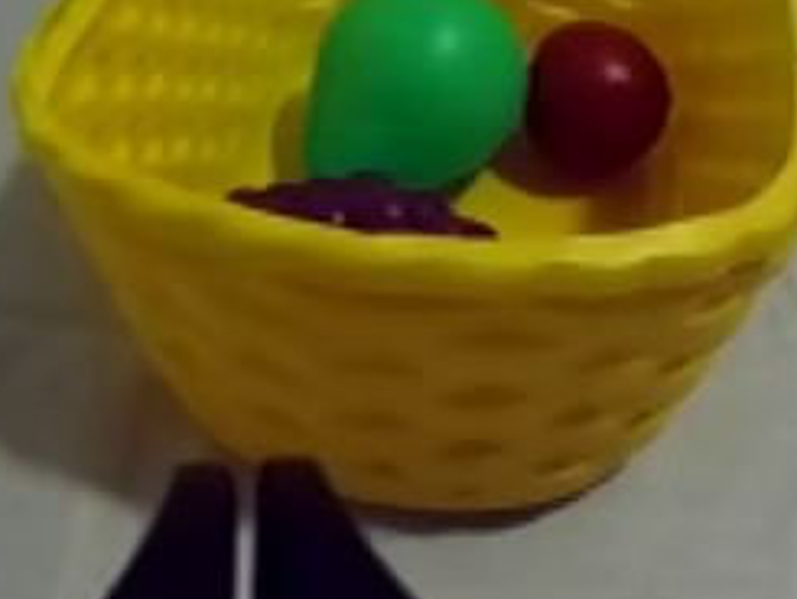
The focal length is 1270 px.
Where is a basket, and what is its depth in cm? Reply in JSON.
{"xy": [470, 369], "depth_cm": 25.9}
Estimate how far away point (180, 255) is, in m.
0.261
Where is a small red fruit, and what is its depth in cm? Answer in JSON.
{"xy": [596, 83], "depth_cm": 39.0}
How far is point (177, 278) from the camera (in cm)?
26.9
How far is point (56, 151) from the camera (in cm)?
27.4
